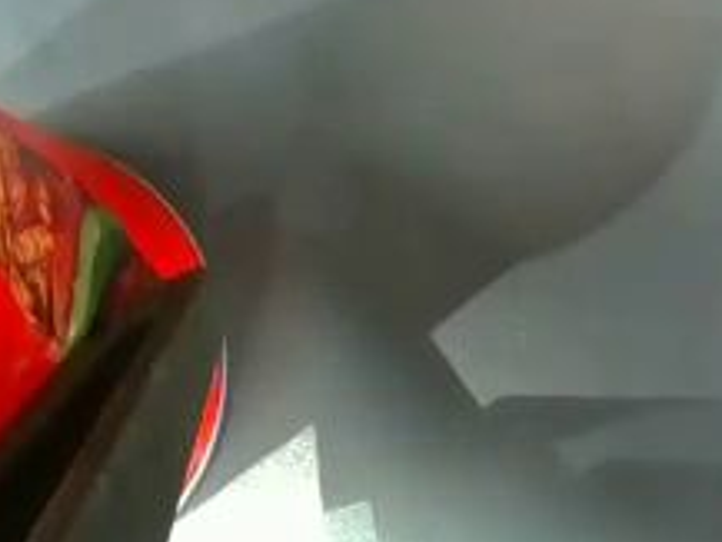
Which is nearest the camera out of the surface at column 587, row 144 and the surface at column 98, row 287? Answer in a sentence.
Of the surface at column 587, row 144 and the surface at column 98, row 287, the lower depth value goes to the surface at column 98, row 287.

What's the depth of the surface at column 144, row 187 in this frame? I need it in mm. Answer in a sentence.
As far as I can tell, the surface at column 144, row 187 is 176 mm from the camera.

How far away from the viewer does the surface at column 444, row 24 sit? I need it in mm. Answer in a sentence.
In camera coordinates, the surface at column 444, row 24 has a depth of 174 mm.

